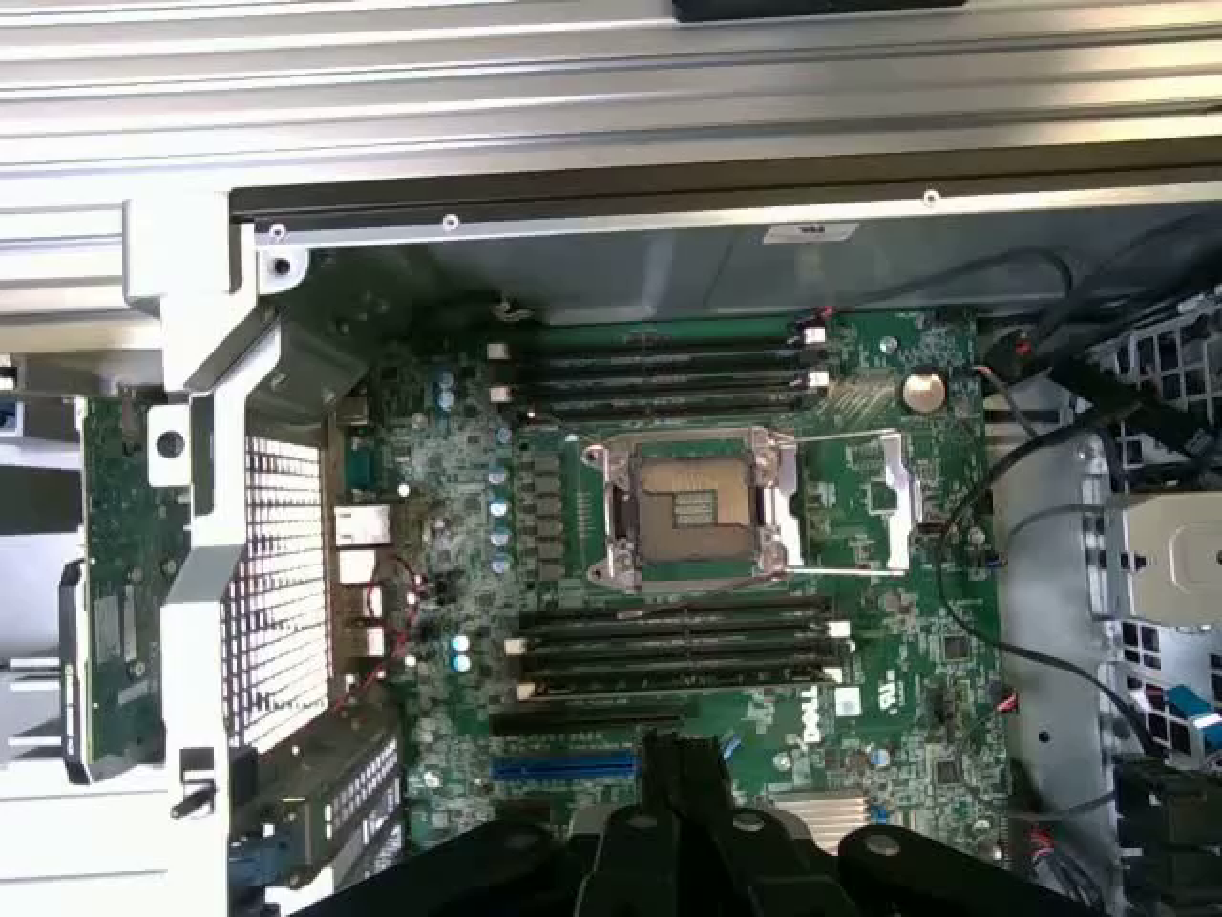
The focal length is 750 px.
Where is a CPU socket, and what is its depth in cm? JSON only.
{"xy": [697, 516], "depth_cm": 35.6}
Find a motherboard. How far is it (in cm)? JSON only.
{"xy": [659, 526], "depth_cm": 35.5}
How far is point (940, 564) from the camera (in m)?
0.35
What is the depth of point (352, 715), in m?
0.33
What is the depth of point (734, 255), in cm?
27.0
